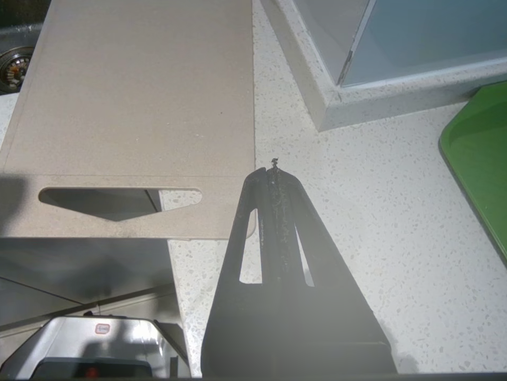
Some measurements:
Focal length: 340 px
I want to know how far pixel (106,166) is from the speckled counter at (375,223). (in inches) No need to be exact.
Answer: Measured point to point, pixel (106,166) and the speckled counter at (375,223) are 10 inches apart.
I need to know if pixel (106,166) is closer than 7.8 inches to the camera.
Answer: No
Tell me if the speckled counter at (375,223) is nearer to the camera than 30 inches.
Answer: Yes
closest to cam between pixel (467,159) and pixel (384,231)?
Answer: Looking at pixel (467,159) and pixel (384,231), what sits nearer the lens is pixel (384,231).
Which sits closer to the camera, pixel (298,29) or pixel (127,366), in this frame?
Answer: Between pixel (298,29) and pixel (127,366), the one that comes first in depth is pixel (298,29).
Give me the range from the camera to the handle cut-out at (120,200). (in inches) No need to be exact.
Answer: The handle cut-out at (120,200) appears at a camera distance of 12 inches.
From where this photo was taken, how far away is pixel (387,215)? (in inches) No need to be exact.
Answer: From the lens, pixel (387,215) is about 12 inches away.
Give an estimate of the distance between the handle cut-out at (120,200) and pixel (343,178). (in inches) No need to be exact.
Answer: A straight line from the handle cut-out at (120,200) to pixel (343,178) would be 8 inches long.
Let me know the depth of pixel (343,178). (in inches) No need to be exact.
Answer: In camera coordinates, pixel (343,178) has a depth of 13 inches.
